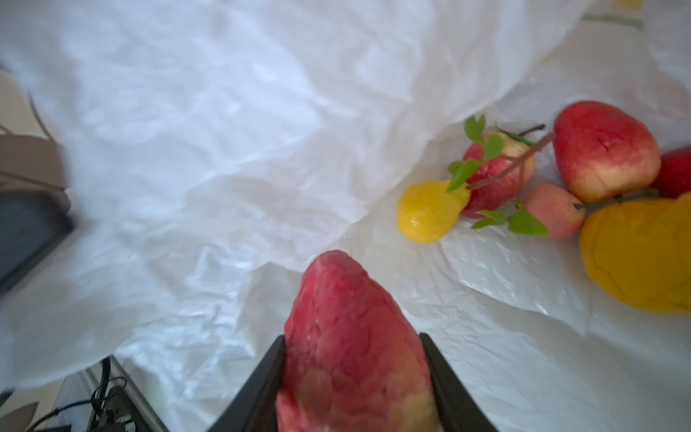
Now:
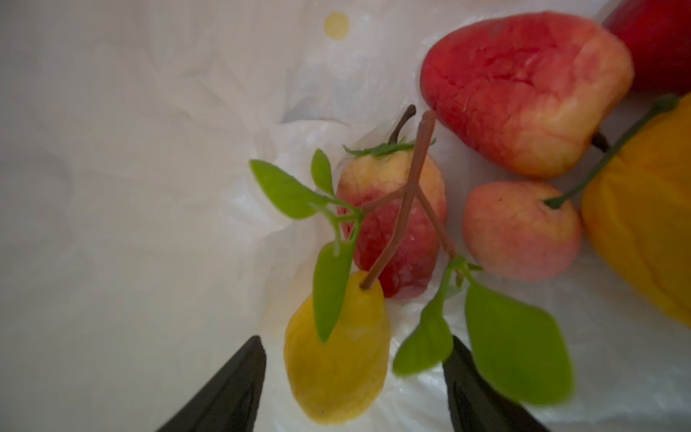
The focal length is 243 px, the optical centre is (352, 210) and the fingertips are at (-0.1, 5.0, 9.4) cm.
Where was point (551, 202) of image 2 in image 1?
[576, 205]
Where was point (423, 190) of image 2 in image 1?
[524, 166]
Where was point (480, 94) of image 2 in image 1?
[583, 141]
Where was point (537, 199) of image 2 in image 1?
[571, 201]
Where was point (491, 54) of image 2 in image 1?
[603, 127]
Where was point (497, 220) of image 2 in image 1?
[547, 197]
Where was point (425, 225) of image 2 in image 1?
[512, 182]
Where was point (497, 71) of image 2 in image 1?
[599, 136]
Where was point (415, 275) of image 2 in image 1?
[487, 204]
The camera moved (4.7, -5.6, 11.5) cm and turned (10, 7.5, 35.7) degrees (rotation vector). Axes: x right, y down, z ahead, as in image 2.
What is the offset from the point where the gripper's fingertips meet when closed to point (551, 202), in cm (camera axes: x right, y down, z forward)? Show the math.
In image 1: (576, 205)
Lens distortion: small
Corrected for the turn = (576, 205) rotated by (-10, -7.5, -35.7) degrees = (493, 138)
Shift in y = 138 - 202 = -64 px
Pixels from centre = 138 - 210 = -72 px
Depth = (focal length × move down - pixels from centre × move ahead) / shift = (243 × (-5.6) - (-72) × 11.5) / (-64) = (-1360.8 - (-828)) / (-64) = -532.8 / (-64) = 8.3 cm
Right of the camera = (x - centre x) × depth / focal length = (551 - 352) × 8.3 / 243 = 6.8 cm
Down from the camera = (y - centre y) × depth / focal length = (202 - 210) × 8.3 / 243 = -0.3 cm
Offset = (right, down, depth) - fingertips = (6.8, -0.3, 8.3) - (-0.1, 5.0, 9.4) = (6.9, -5.3, -1.1) cm
If I closed now, would that point be between the fingertips? no
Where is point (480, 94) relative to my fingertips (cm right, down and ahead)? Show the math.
In image 1: (583, 141)
Lens distortion: small, but non-square pixels can throw off triangulation
Depth by eye ≈ 9.2 cm
Right of the camera ≈ 4.9 cm
Down from the camera ≈ -4.1 cm
Offset = (right, down, depth) - fingertips = (4.9, -4.1, 9.2) - (-0.1, 5.0, 9.4) = (5.0, -9.1, -0.2) cm
If I closed now, would that point be between the fingertips? no
